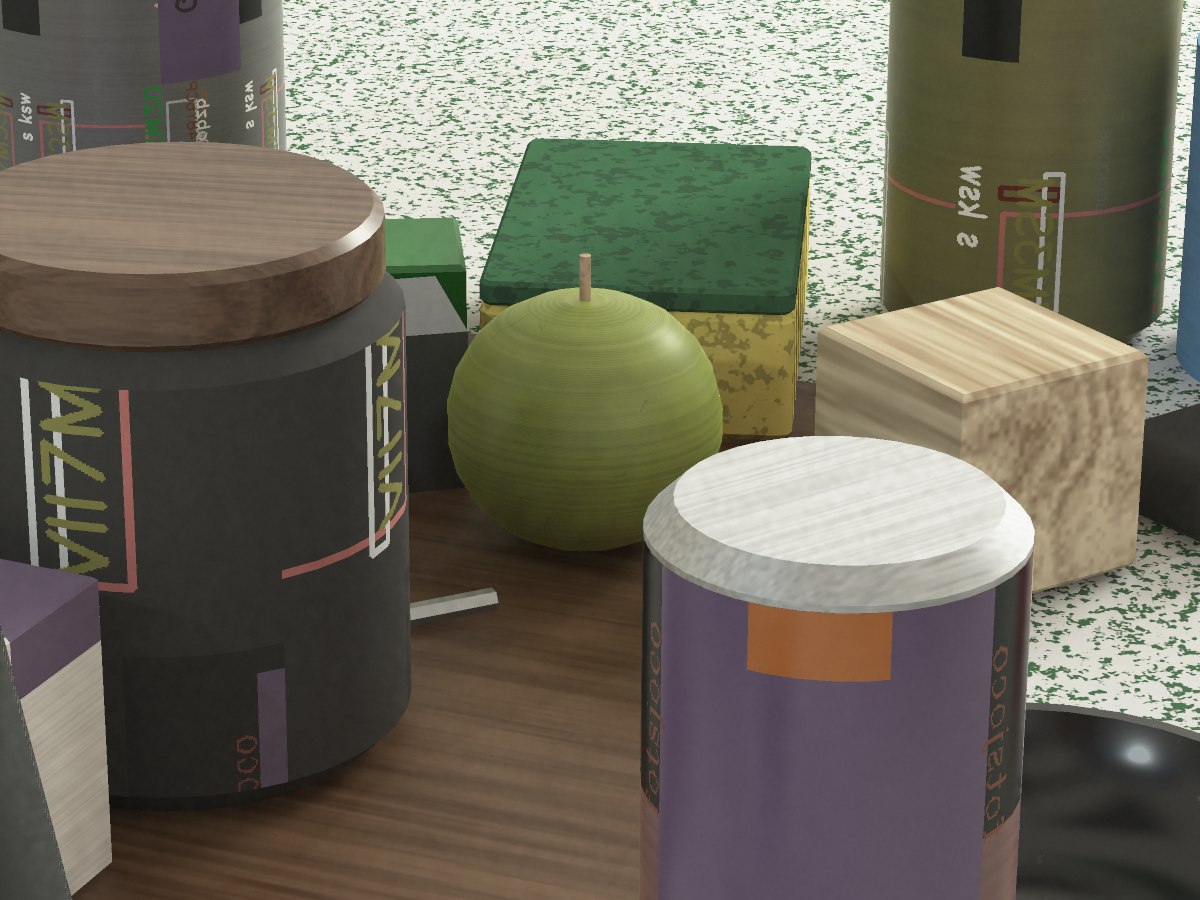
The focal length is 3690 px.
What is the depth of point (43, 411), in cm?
66.4
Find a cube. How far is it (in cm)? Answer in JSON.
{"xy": [1004, 413], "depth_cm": 76.7}
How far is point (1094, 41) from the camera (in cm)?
88.9
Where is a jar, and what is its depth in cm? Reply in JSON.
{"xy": [213, 454], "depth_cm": 66.5}
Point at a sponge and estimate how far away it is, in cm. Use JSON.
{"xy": [674, 251], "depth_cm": 88.1}
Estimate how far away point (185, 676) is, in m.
0.680
